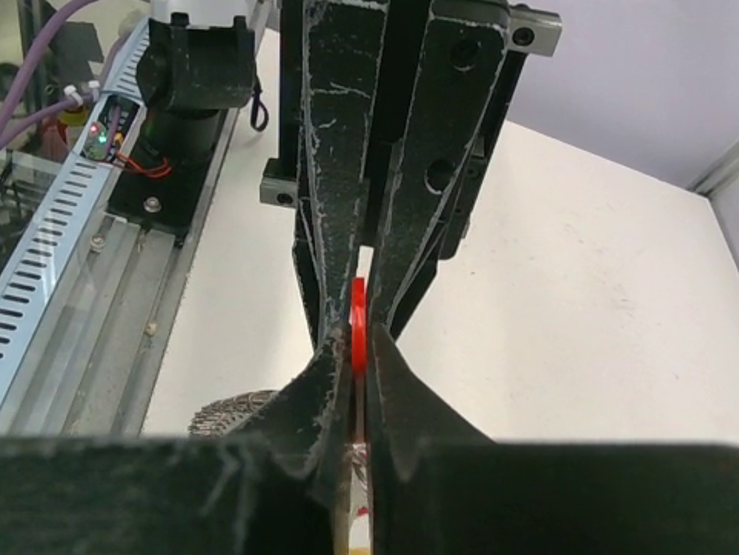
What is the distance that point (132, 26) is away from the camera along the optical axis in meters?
0.667

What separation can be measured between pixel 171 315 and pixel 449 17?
38.5cm

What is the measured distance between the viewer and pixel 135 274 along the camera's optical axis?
1.587 feet

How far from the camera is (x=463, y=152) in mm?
163

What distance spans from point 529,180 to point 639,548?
76.3 cm

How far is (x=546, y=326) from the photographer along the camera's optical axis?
24.46 inches

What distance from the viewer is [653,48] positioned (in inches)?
30.92

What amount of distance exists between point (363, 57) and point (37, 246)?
0.407 m

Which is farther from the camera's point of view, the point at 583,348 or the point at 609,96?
the point at 609,96

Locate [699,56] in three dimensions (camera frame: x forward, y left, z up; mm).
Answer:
(790, -442, 296)

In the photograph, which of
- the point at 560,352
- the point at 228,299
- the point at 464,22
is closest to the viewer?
the point at 464,22

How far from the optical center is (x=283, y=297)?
1.708 feet

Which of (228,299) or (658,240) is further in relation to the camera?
(658,240)

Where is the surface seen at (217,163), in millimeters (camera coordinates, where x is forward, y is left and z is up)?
(576, 148, 110)

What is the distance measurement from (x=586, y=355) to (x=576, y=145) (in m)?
0.425

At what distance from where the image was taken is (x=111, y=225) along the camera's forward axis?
0.500 m

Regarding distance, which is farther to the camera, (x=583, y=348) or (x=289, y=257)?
(x=583, y=348)

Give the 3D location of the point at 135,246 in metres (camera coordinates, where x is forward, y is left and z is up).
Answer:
(0.498, 0.196, 0.026)

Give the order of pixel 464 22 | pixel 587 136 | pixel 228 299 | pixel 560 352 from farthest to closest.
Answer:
pixel 587 136 > pixel 560 352 > pixel 228 299 > pixel 464 22

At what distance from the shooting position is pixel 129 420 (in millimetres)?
417

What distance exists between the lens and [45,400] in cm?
40.4

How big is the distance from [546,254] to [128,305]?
45.3 cm

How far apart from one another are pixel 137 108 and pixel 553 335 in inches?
18.73
